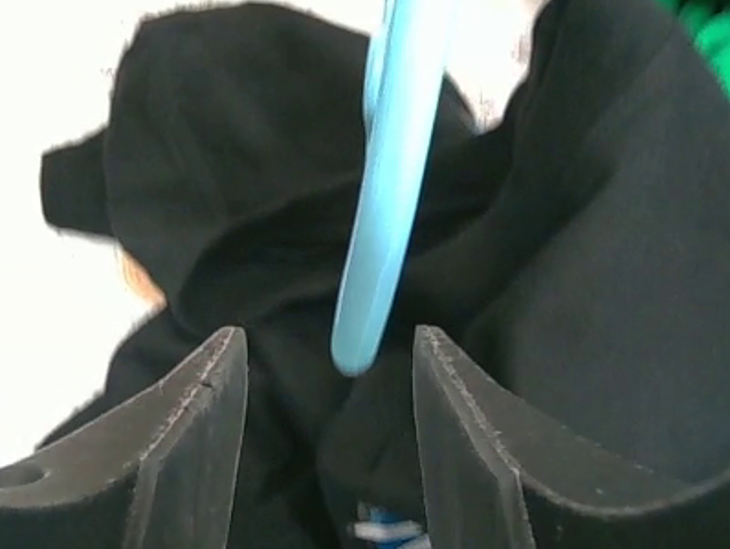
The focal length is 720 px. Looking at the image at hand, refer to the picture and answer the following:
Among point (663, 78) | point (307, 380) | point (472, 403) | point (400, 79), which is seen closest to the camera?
point (472, 403)

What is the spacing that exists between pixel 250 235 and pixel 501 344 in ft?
0.420

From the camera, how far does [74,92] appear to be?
0.408 meters

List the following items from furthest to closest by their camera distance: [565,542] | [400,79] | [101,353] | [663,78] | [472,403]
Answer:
[101,353] → [663,78] → [400,79] → [472,403] → [565,542]

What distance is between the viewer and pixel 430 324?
21.6cm

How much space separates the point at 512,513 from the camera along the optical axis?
0.236 ft

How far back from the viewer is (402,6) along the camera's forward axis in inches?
4.97

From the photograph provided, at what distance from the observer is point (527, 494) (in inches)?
2.72

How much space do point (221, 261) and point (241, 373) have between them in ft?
0.434

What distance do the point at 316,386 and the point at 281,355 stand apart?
0.86 inches

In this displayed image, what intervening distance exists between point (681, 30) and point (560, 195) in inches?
2.01

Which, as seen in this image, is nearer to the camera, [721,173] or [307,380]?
[721,173]

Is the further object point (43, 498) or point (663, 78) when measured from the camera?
point (663, 78)

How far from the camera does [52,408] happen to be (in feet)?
1.123

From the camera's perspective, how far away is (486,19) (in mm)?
458

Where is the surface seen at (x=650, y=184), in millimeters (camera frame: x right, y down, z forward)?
(68, -22, 174)

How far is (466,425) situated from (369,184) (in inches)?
2.39

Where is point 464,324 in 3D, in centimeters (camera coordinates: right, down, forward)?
(2.8, 1.4, 20.1)

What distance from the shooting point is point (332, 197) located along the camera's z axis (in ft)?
0.912

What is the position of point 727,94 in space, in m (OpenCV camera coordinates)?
(0.095, -0.047, 0.189)

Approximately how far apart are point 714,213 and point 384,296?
0.091 meters

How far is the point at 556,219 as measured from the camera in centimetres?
17.9

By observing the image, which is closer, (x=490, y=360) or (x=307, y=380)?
(x=490, y=360)
